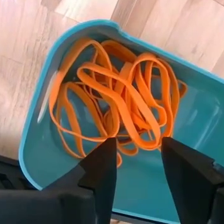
How far across, left or right, is the teal basket at [218, 123] from the jaws?
Answer:
Right by 0.078m
Along the tool's pointing axis, how far past the tip is the teal basket at [218, 123]?
Answer:
0.070m
